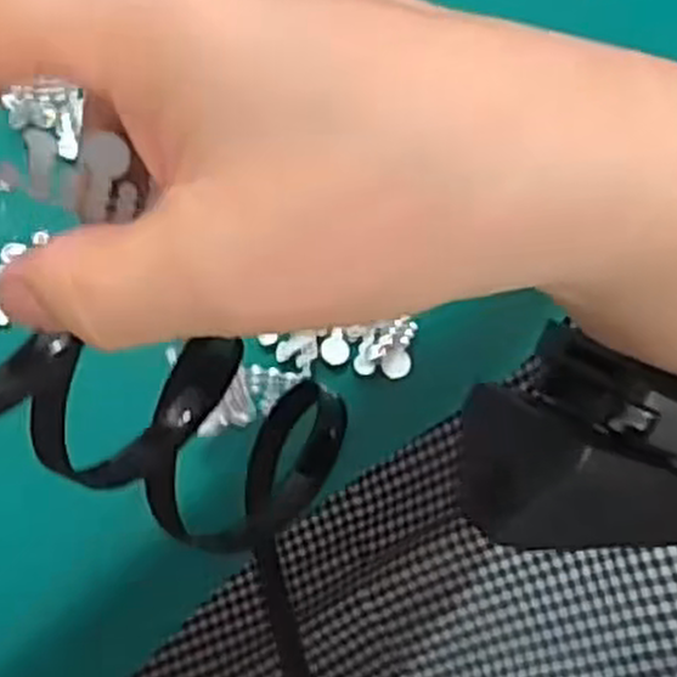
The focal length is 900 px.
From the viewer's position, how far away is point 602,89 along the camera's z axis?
0.140 m

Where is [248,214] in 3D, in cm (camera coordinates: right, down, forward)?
(-1.3, -1.9, 13.2)

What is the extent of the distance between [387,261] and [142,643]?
275 mm

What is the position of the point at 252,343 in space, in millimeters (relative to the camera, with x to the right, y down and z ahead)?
(-31, 1, 319)

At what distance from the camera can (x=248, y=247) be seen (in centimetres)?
13.4

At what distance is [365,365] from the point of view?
324 mm

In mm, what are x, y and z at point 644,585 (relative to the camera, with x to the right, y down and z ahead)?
(140, 112, 436)

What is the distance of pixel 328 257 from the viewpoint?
0.134 m

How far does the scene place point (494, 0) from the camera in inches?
15.96

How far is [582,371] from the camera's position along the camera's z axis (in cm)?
20.1

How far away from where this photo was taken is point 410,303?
14.4 cm

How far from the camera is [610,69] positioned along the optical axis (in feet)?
0.471

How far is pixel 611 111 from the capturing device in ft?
0.455
